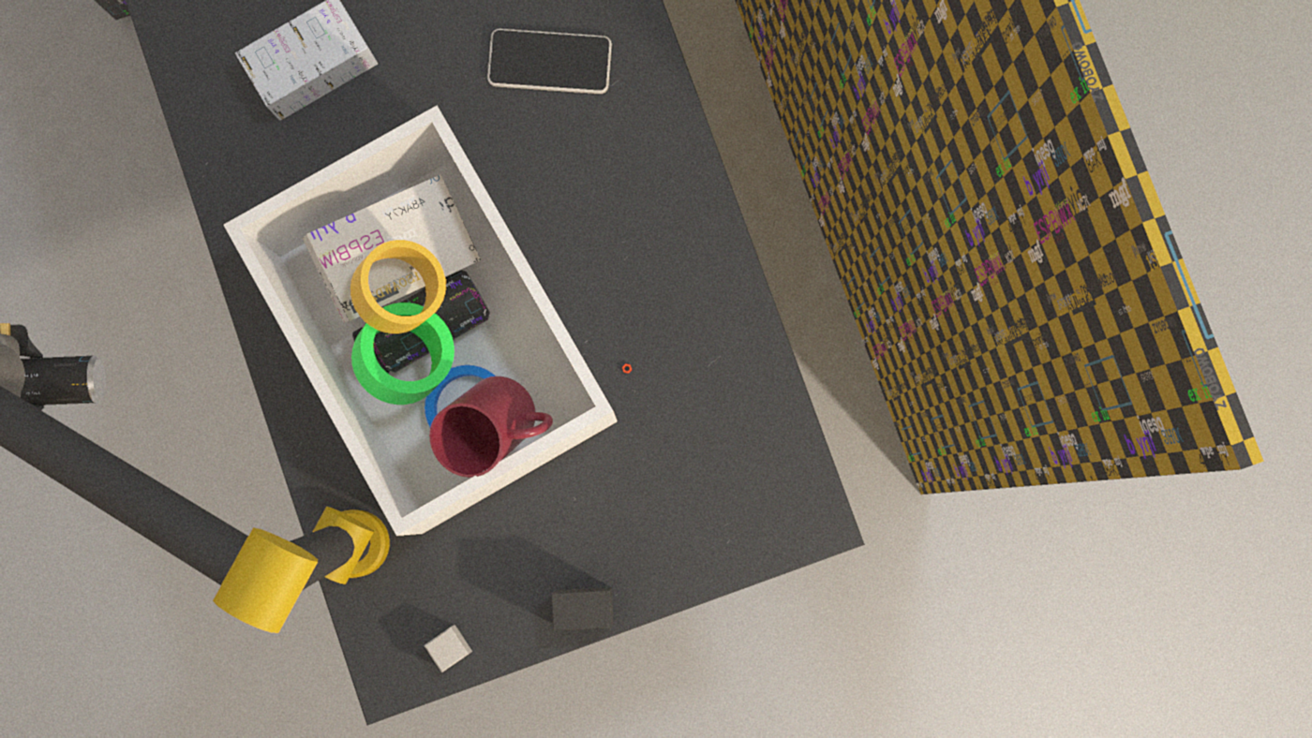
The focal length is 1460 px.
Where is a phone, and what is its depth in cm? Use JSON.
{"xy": [549, 61], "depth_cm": 173.8}
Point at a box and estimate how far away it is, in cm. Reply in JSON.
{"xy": [305, 58], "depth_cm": 168.3}
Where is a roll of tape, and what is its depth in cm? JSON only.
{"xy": [391, 386], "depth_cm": 156.0}
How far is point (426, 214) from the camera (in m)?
1.625
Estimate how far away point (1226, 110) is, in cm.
264.1
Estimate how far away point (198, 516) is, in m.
1.178
